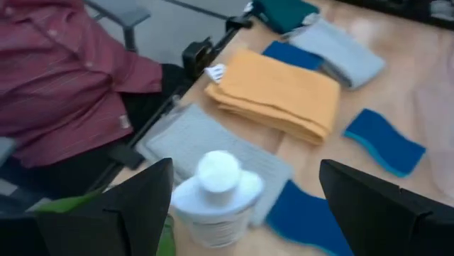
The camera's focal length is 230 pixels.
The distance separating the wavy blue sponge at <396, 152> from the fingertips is 35 cm.
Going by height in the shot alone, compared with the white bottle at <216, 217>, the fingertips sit higher.
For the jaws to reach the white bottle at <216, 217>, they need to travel 2 cm to the left, 8 cm down and 6 cm forward.
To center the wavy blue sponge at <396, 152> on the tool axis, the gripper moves 25 cm to the right and 10 cm down.
